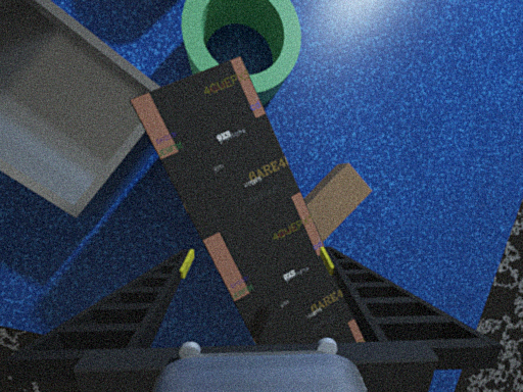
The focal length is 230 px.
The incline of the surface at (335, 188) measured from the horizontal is 0°.
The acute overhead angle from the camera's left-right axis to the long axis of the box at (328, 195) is 44°.
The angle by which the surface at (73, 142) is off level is 0°.
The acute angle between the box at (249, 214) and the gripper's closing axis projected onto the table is 66°.
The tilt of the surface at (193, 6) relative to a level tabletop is 0°.
